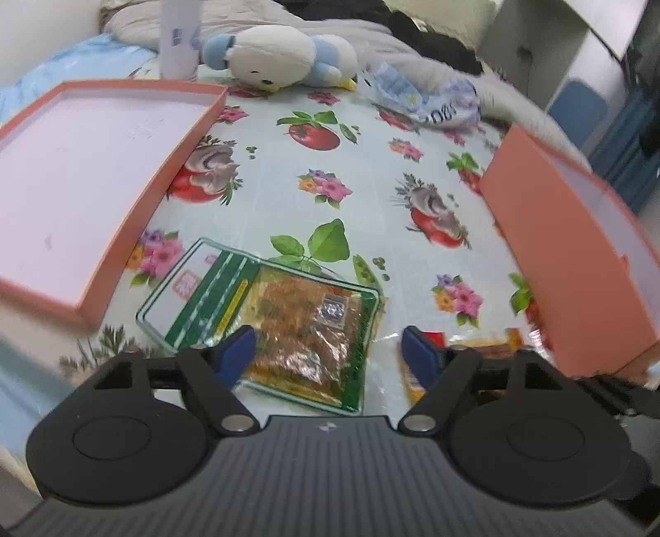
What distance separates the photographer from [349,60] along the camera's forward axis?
450 mm

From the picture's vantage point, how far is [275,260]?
0.784ft

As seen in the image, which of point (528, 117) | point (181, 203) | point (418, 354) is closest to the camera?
point (418, 354)

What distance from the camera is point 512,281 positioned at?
30.6cm

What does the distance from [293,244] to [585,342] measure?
29.3cm

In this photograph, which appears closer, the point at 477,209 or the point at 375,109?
the point at 477,209

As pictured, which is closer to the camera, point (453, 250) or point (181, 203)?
point (181, 203)

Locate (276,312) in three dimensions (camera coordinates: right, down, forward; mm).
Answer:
(-35, 35, 201)

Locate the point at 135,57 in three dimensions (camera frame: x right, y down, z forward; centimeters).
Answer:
(-41.7, -43.6, 45.7)

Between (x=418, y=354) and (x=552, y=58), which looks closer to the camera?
(x=418, y=354)

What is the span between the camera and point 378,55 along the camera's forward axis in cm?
52.9

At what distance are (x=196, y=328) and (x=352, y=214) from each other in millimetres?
181

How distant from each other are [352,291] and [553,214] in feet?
0.818

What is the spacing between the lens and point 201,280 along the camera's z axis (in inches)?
8.16

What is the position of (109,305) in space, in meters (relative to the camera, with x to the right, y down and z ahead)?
(-0.152, 0.031, 0.172)

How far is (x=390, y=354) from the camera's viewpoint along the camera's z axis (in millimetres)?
212

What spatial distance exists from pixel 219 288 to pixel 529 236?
337 millimetres

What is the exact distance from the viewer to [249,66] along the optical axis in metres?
0.375

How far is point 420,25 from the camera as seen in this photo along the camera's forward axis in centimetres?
115.6

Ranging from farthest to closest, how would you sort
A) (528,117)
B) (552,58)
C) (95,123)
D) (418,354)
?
(552,58) → (528,117) → (95,123) → (418,354)

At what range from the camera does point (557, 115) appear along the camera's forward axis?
1.375 metres

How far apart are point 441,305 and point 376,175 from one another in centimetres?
18.0

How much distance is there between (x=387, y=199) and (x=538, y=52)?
7.282 feet
